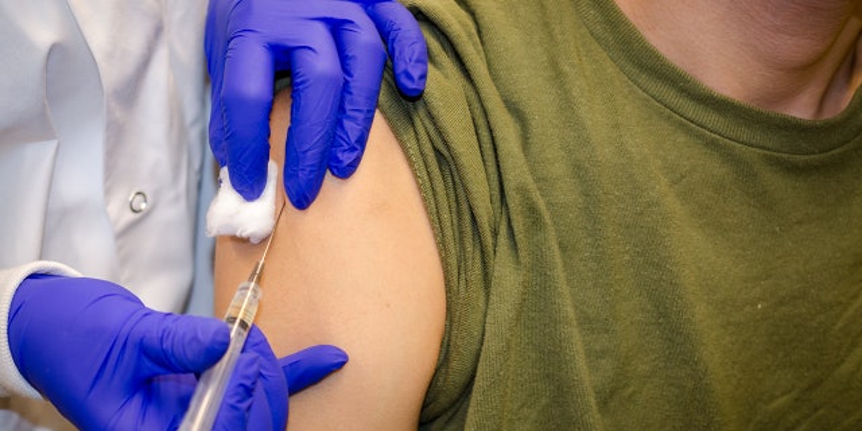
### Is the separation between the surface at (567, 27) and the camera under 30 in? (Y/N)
Y

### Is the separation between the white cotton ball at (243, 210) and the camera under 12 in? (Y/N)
N

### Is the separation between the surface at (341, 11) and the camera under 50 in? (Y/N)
Y

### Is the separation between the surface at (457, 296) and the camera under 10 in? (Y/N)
N

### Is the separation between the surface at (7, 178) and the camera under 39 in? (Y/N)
Y

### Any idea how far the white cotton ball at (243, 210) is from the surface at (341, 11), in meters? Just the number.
0.11

